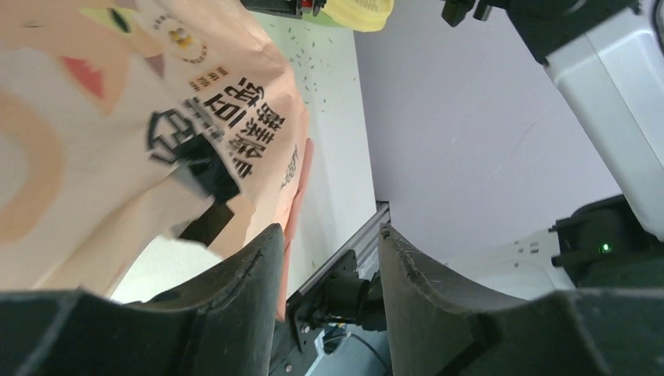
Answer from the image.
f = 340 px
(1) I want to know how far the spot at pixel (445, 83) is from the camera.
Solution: 64.8 centimetres.
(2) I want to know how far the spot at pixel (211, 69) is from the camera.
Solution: 24.3 centimetres.
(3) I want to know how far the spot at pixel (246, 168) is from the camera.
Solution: 22.6 centimetres.
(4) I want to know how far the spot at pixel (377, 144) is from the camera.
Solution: 75.4 centimetres.
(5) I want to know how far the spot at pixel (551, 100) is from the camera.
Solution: 57.7 centimetres.
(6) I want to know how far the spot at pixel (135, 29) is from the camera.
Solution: 20.3 centimetres.
